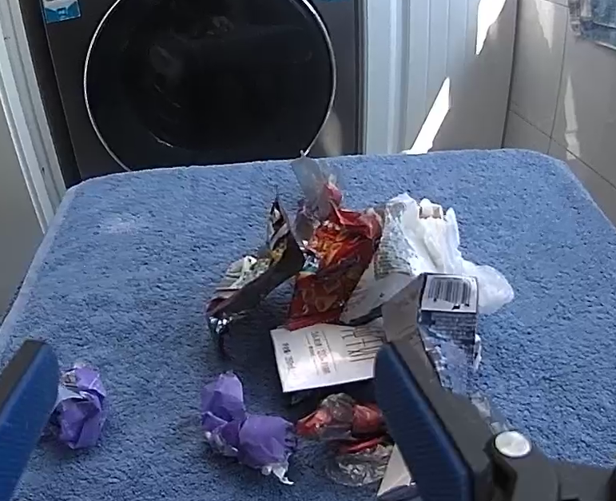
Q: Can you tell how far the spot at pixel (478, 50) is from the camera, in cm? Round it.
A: 102 cm
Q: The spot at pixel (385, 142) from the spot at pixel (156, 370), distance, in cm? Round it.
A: 89 cm
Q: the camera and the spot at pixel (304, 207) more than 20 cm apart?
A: yes
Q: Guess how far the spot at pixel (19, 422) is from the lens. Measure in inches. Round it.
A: 3 in
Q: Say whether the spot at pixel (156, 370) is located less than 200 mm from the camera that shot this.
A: no
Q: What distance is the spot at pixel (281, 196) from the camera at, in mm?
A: 496 mm
